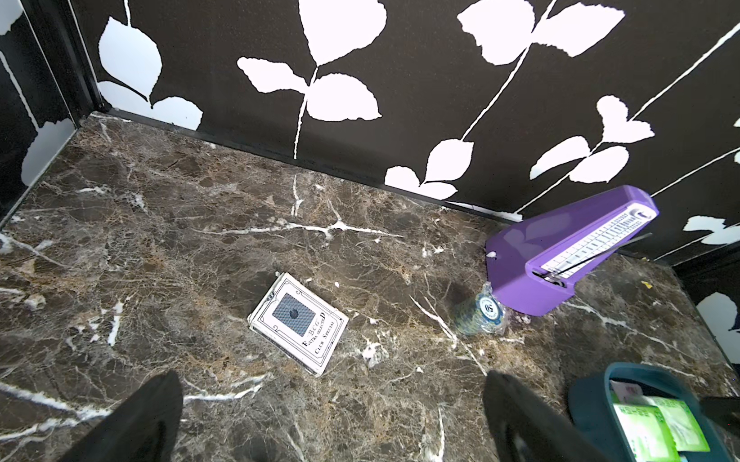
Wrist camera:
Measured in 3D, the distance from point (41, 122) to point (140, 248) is 8.4in.
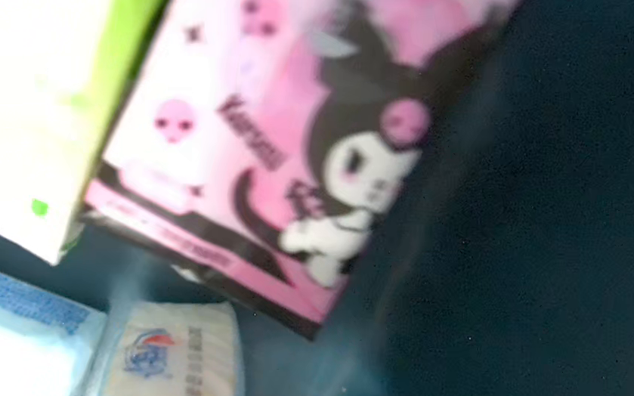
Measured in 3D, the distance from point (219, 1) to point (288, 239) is 1.5in.
